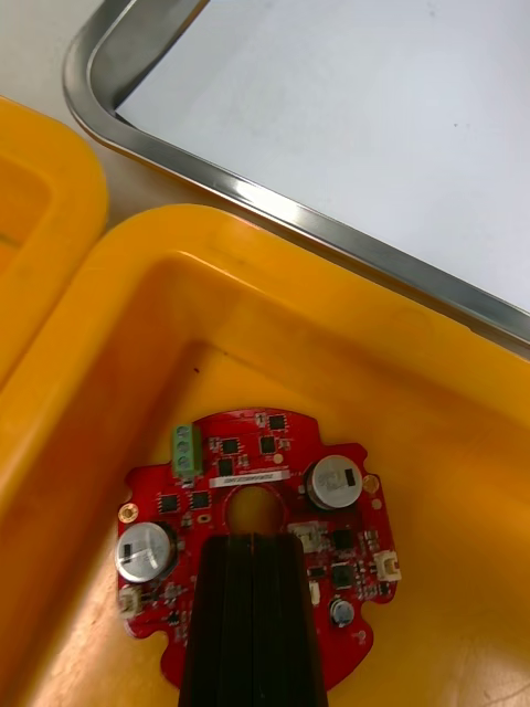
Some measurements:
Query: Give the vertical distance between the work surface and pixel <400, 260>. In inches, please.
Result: 1.1 inches.
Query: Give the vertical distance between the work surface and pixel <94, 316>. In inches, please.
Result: 2.5 inches.
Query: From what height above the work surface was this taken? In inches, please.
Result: 6.4 inches.
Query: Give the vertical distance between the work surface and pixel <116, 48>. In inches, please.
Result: 0.9 inches.
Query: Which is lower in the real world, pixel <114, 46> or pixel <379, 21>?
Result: Pixel <379, 21>.
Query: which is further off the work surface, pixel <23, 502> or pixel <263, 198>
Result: Pixel <23, 502>.
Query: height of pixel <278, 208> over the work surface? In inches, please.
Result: 1.2 inches.
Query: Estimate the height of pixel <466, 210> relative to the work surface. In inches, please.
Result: 0.0 inches.
